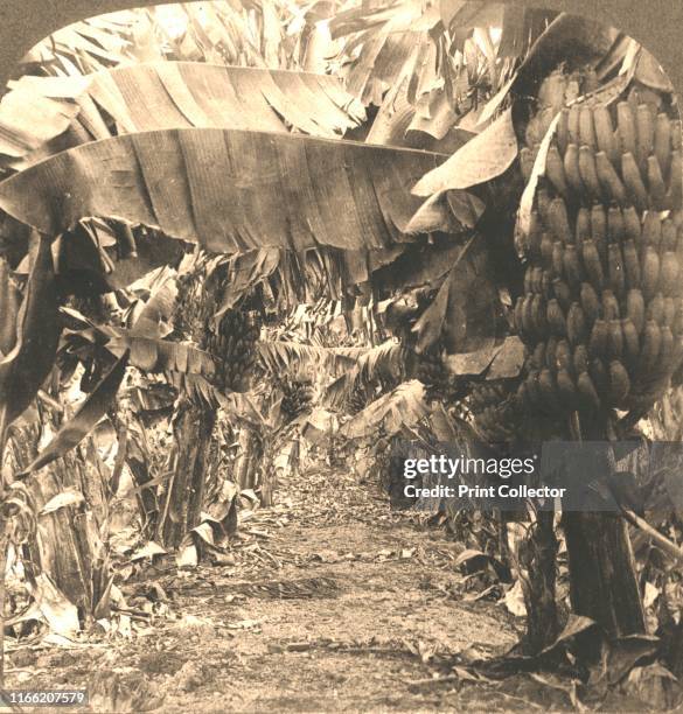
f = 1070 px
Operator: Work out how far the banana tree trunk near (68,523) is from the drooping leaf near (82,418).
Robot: 41.1 centimetres
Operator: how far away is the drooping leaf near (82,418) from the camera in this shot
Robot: 401.5 centimetres
